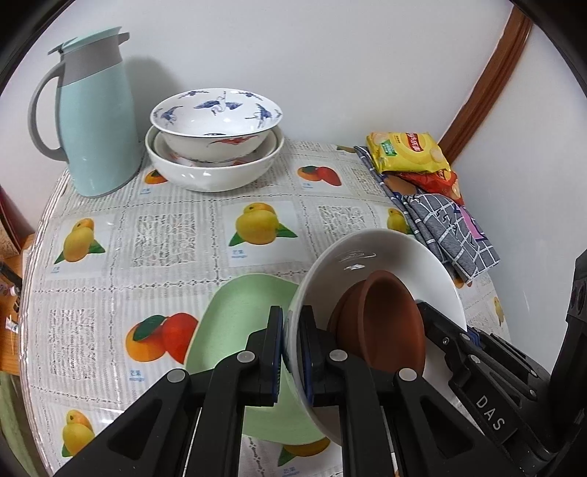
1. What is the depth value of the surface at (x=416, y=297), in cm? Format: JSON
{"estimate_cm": 14.1}
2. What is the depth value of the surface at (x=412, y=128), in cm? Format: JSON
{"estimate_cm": 48.1}
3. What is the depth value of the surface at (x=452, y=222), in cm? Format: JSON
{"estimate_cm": 37.7}
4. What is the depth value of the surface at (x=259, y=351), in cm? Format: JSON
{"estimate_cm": 8.3}
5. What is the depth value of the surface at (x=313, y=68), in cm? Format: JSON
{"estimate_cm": 30.7}
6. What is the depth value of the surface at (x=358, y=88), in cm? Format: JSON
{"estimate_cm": 36.0}
